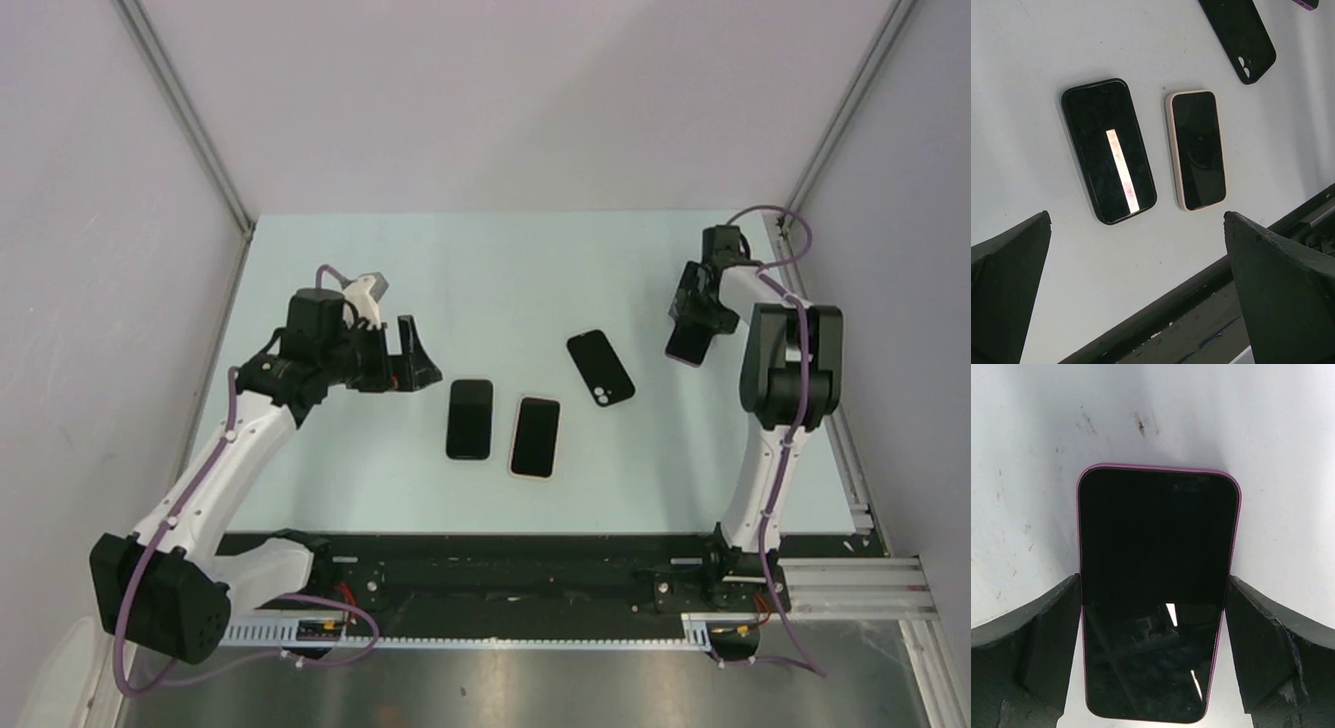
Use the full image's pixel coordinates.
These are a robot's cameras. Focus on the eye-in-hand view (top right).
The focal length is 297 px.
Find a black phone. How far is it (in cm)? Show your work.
Location: (1108, 150)
Edges: (1091, 83), (1128, 217)
Size in pixels = sqrt((1128 - 1091)**2 + (217 - 83)**2) = 139 px
Real size ~ 15.0 cm
Distance from the camera = focal length * real size / size in pixels = 297 * 15.0 / 139 = 32.1 cm
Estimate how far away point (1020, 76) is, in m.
0.281
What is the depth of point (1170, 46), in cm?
35.7
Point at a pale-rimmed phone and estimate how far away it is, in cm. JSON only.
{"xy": [1197, 149], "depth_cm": 37.5}
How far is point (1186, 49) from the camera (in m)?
0.368
